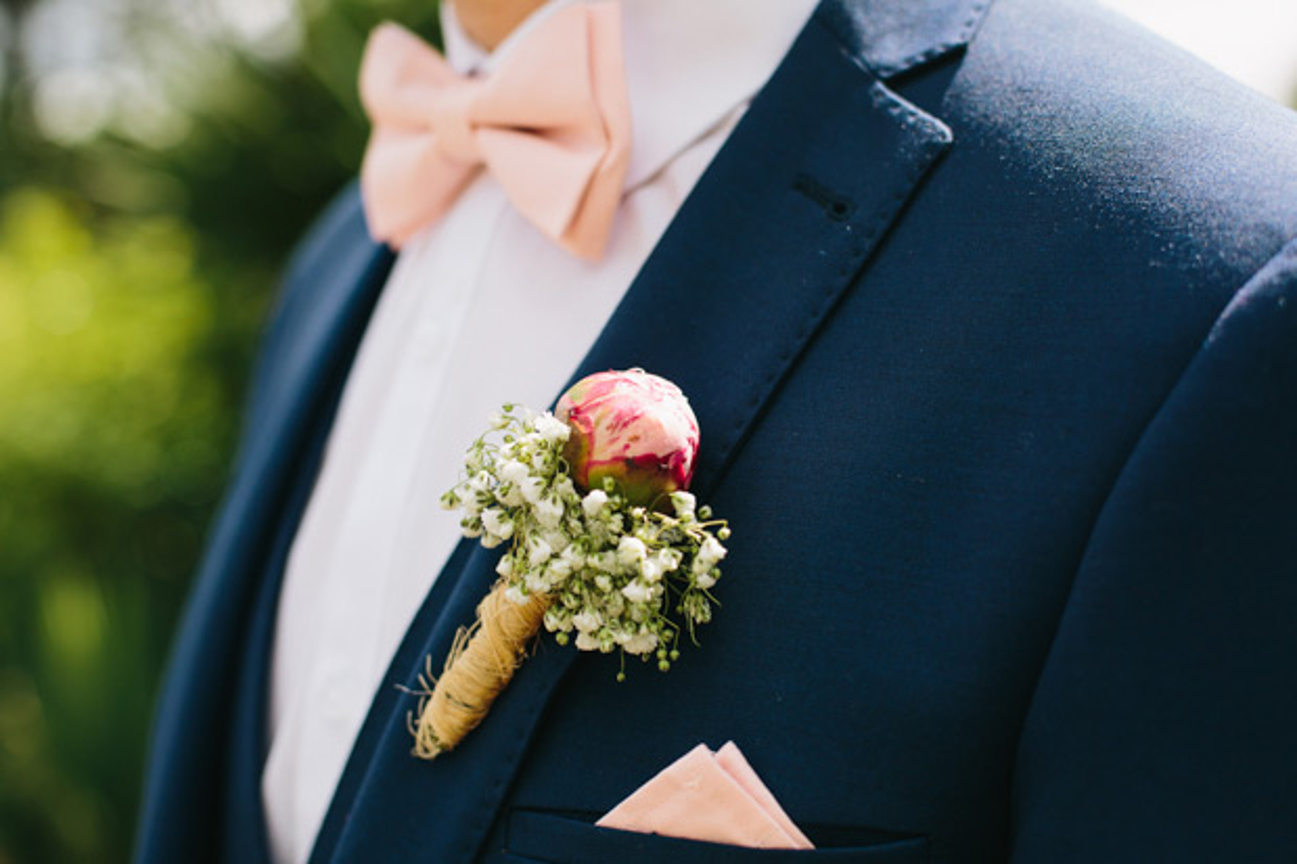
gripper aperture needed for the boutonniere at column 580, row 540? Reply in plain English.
74 mm wide.
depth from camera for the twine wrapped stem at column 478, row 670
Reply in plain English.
Around 408 mm.
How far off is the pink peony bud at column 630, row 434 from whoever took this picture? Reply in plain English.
The camera is 382 mm from the pink peony bud at column 630, row 434.
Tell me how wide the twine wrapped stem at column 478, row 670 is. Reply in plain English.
Somewhere near 18 mm.
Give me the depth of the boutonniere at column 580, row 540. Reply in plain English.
Looks like 382 mm.
